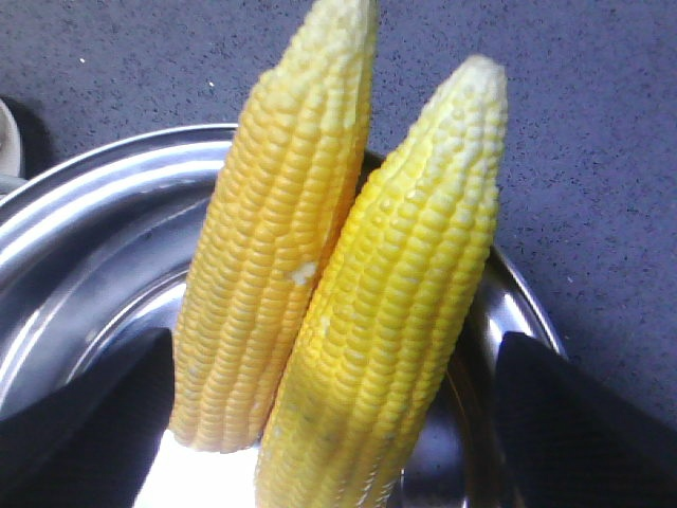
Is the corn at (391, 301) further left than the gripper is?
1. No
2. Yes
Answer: 1
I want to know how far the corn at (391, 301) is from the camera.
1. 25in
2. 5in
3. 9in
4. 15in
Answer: 2
